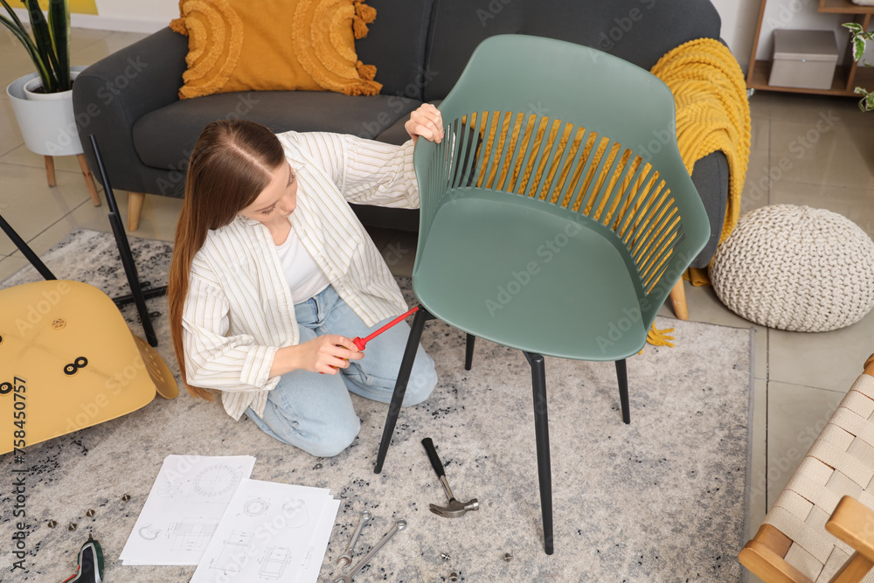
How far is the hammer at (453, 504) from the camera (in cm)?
143.7
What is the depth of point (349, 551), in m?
1.393
